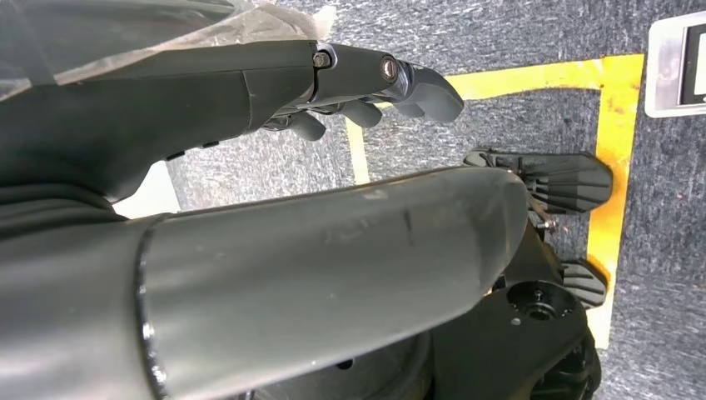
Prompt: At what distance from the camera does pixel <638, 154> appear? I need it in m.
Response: Roughly 0.412 m.

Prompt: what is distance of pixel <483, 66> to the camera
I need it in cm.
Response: It's about 47.7 cm away.

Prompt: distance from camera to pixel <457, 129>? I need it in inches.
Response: It's about 20.9 in away.

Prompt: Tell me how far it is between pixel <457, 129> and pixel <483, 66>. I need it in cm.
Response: I'd say 9.4 cm.

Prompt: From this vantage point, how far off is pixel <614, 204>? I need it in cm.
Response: 44.4 cm from the camera.

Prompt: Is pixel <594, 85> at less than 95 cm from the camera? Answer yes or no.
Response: Yes.

